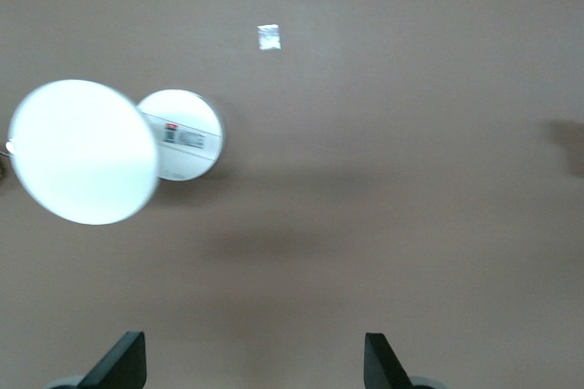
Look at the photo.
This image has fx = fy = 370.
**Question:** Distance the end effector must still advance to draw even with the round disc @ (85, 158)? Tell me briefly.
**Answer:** Roughly 0.141 m.

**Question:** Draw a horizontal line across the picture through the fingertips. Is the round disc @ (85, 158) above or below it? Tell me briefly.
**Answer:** In the picture, the round disc @ (85, 158) is above the fingertips.

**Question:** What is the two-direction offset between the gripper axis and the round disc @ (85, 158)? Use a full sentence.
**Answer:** The gripper should go 0.146 m to the left and 0.085 m up.

